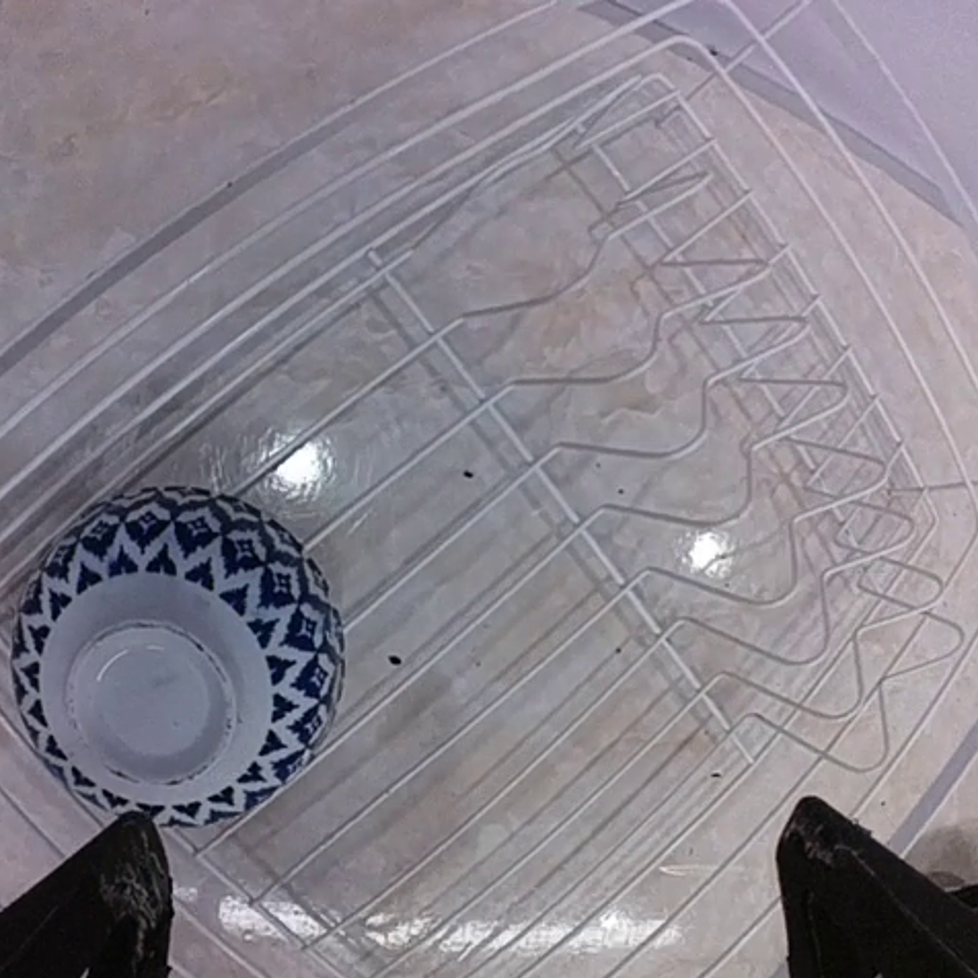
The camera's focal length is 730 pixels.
In photo terms, if a rope tied to the dish rack at (668, 487) is pulled rightwards, does the dish rack at (668, 487) move away from the centre or toward the centre? away from the centre
Nudging the dish rack at (668, 487) so it sits nearer the image's vertical centre line means moving it which way, left or right? left
